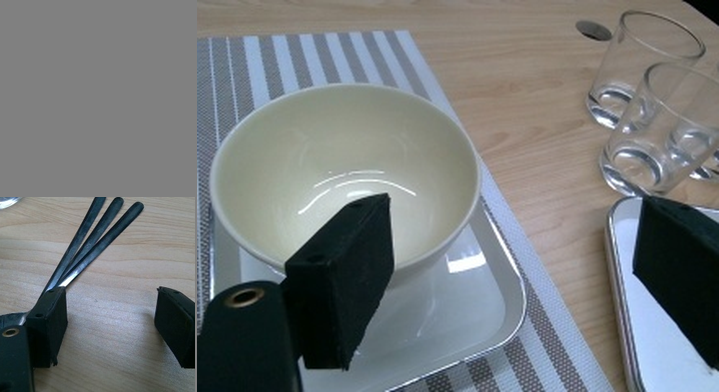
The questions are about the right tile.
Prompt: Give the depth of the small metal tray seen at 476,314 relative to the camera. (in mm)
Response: 205

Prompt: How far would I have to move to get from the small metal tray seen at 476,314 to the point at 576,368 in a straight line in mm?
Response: 64

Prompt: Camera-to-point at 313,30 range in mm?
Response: 351

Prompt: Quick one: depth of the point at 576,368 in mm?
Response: 195

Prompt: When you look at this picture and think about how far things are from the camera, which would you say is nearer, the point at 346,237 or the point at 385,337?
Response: point at 346,237

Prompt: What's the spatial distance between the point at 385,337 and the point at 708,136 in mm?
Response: 230

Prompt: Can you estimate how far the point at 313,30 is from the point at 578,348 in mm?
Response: 358

